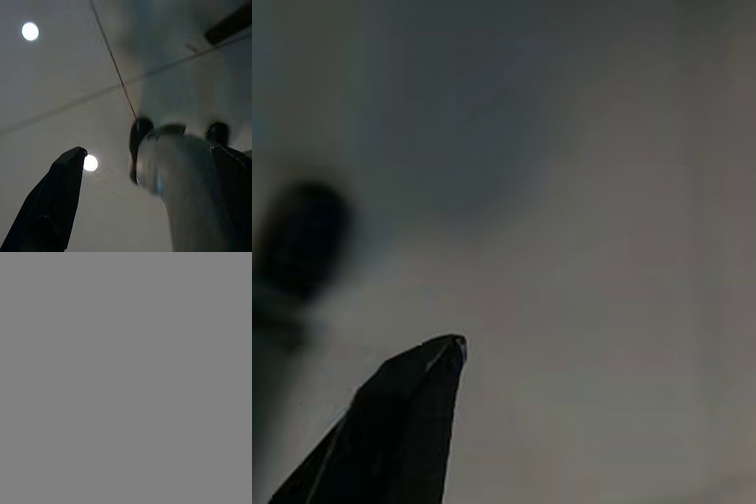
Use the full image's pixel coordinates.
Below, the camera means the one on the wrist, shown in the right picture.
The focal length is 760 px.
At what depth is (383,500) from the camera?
0.079 m

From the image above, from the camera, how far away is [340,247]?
0.699m

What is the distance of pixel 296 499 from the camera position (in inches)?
3.08

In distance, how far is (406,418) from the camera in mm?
87

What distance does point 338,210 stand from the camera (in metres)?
0.707
